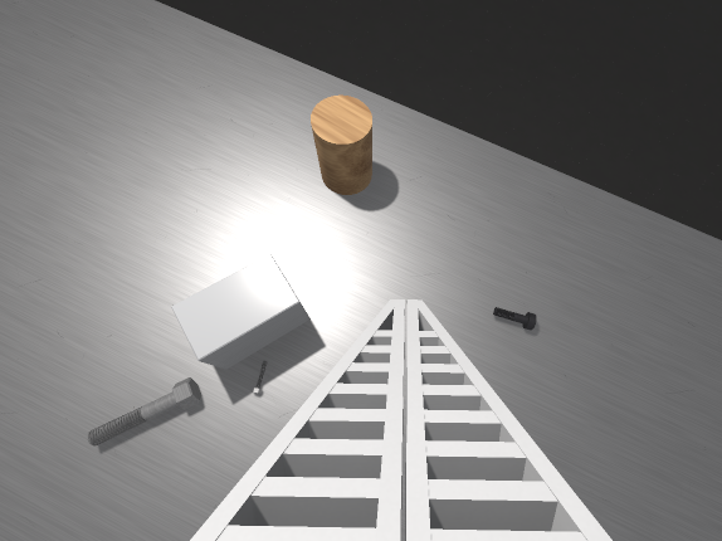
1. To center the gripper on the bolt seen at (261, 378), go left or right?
Left
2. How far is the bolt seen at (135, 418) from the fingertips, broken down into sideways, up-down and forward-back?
Left 0.20 metres, down 0.15 metres and forward 0.11 metres
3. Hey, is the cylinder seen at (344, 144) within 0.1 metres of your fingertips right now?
No
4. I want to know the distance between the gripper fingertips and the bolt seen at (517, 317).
Approximately 0.24 metres
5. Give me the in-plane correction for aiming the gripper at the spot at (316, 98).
Left 0.10 metres and up 0.08 metres
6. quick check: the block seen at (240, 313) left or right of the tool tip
Left
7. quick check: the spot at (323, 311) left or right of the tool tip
Left
